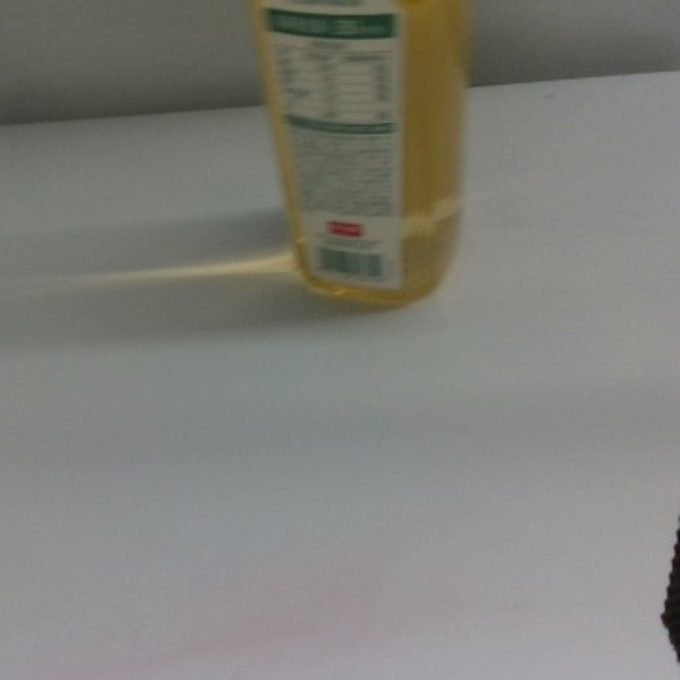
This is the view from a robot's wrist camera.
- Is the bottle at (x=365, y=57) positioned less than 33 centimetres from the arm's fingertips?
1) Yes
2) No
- 1
